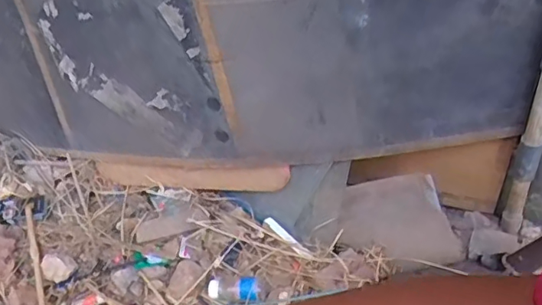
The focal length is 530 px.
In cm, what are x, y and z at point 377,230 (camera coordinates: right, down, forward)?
(19.4, 14.2, 96.3)

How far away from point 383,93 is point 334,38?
126mm

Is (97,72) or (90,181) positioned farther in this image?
(90,181)

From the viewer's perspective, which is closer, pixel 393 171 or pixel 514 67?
pixel 514 67

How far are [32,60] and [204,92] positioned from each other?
44.7cm

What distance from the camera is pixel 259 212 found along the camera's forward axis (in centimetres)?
102.4

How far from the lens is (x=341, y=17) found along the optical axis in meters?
0.745

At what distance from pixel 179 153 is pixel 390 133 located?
15.36 inches

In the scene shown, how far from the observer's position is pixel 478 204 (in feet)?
3.375

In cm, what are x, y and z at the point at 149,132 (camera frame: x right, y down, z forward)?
(-23.3, -3.7, 100.8)

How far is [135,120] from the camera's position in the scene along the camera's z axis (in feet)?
3.330

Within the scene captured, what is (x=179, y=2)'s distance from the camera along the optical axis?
2.703 ft

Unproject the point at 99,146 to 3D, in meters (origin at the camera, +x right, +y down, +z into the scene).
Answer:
(-0.362, -0.012, 1.112)

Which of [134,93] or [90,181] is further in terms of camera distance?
[90,181]

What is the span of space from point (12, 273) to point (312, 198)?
22.87 inches

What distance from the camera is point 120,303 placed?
940 mm

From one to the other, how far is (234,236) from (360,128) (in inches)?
12.27

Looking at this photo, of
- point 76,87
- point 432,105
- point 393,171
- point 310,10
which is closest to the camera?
point 310,10

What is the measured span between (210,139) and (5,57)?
53.4 cm

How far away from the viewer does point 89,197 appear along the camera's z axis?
1104 mm

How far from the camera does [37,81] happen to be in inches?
44.13

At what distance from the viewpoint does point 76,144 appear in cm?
114.9

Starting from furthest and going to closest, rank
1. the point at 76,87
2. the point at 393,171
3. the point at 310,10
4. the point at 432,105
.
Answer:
the point at 76,87, the point at 393,171, the point at 432,105, the point at 310,10
